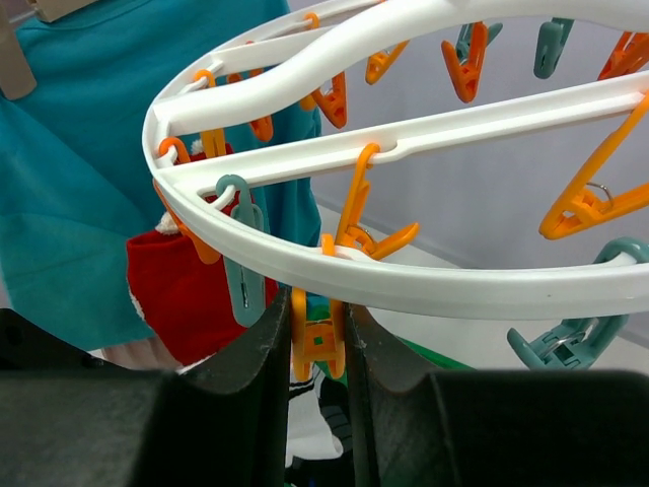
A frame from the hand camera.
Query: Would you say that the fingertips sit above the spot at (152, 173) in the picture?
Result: No.
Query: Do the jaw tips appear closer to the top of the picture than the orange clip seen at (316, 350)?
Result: Yes.
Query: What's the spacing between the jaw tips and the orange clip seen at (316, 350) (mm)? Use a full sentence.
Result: The orange clip seen at (316, 350) sits 20 millimetres from the gripper's fingertips.
